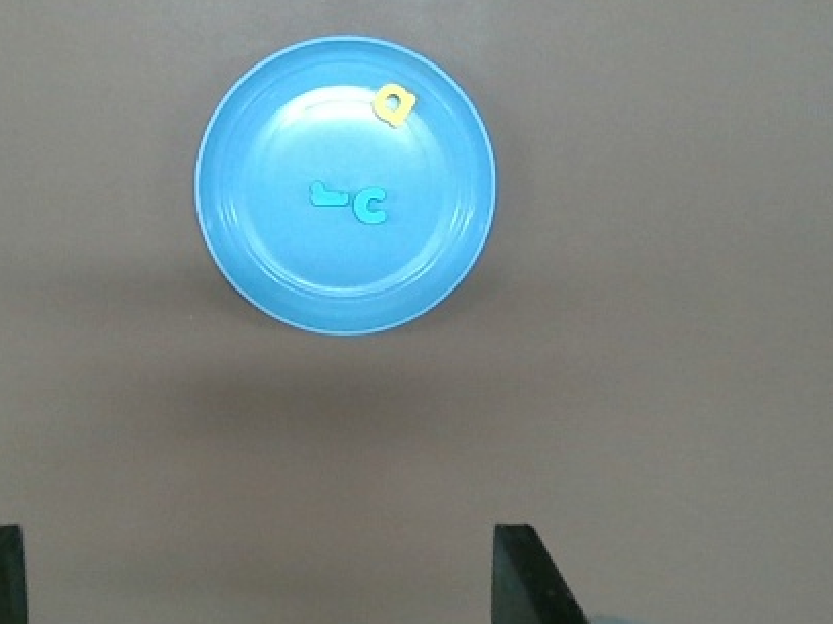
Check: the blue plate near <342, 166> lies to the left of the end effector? Nope.
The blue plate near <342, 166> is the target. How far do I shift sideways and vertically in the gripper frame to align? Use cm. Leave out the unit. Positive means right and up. [3.1, 8.0]
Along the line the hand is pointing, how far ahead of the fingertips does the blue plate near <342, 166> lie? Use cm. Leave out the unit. 38.2
